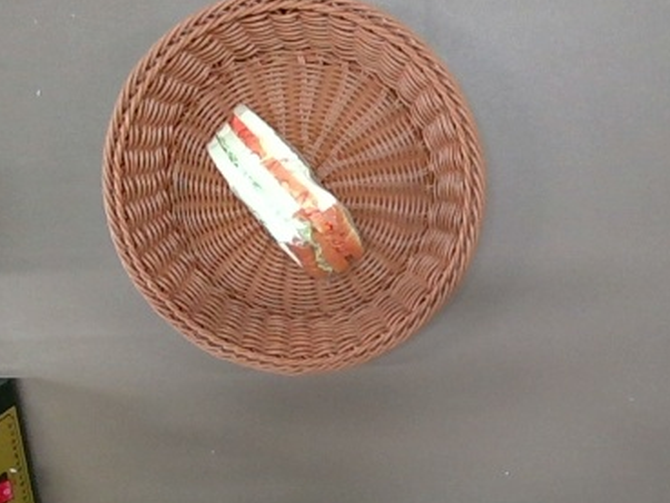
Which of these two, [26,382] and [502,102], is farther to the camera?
[26,382]

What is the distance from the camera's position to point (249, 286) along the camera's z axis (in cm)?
61.1

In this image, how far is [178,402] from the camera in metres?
0.649

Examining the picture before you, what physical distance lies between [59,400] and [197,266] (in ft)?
0.629

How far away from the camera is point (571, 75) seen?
1.879ft

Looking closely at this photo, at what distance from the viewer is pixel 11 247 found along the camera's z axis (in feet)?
2.101

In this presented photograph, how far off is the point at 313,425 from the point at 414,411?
3.72 inches

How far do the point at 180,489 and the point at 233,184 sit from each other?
30.7 centimetres

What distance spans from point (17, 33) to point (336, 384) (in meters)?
0.393

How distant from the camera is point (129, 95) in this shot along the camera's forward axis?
560 mm

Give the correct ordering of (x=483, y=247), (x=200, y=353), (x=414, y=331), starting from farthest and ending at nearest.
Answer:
(x=200, y=353), (x=483, y=247), (x=414, y=331)

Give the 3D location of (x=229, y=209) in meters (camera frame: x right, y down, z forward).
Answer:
(-0.086, -0.033, 0.599)

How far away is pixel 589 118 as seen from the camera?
57.7cm

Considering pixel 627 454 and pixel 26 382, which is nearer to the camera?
pixel 627 454

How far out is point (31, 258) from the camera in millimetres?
640

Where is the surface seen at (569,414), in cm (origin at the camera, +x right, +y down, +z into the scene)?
(21.4, 14.9, 61.7)

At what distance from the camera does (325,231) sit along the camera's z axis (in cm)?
48.9

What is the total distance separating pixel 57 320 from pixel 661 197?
21.22 inches

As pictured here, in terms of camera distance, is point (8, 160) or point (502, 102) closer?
point (502, 102)

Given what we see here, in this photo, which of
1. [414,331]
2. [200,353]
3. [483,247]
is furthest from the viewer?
[200,353]

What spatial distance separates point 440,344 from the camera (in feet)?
2.027

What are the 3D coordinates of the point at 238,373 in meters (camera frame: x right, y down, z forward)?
(-0.086, 0.111, 0.639)

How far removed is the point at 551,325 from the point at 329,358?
200 millimetres
